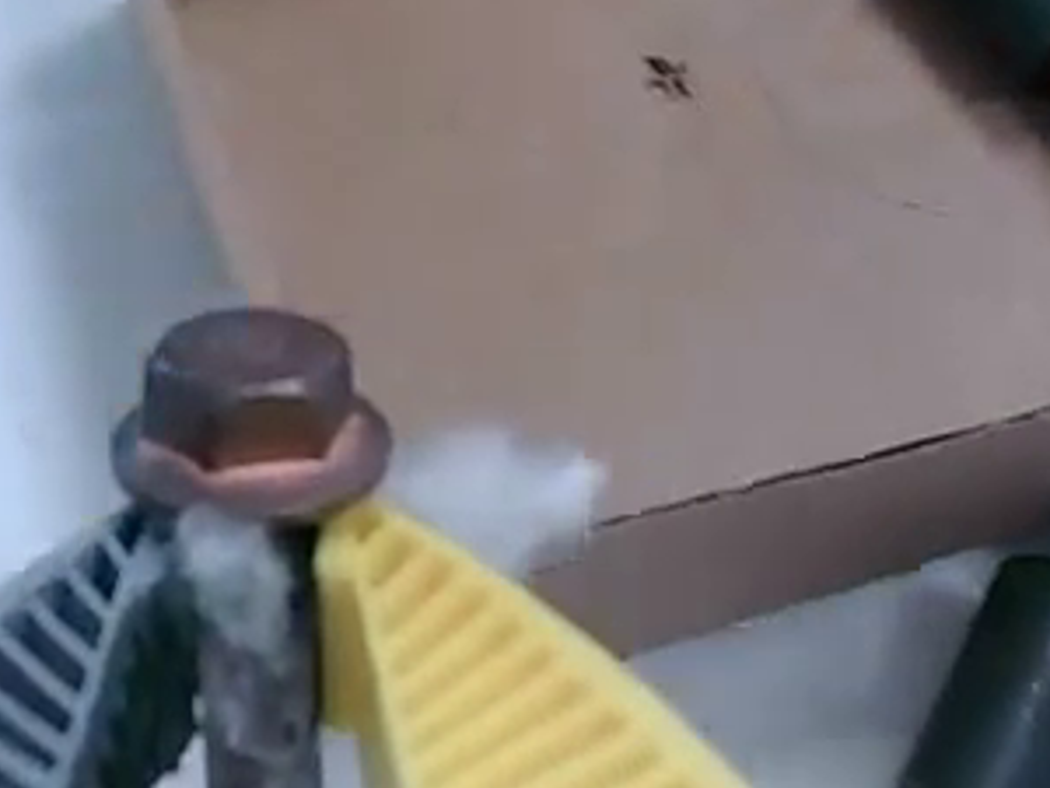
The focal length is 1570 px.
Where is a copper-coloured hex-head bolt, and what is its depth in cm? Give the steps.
Position in the image: (253, 425)
Opposite edges: (144, 397), (387, 431)
Span in the image = √((387 - 144)² + (431 - 397)²) = 245 px
True span ≈ 1.9 cm
Distance from the camera = focal length · true span / span in the image = 1570 · 1.9 / 245 = 12.2 cm
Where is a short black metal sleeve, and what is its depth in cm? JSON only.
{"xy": [1023, 709], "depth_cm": 18.7}
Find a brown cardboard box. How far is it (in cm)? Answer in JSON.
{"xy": [852, 320], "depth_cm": 24.0}
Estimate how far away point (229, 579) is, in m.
0.115
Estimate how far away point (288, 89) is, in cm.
28.4
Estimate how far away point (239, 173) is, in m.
0.274
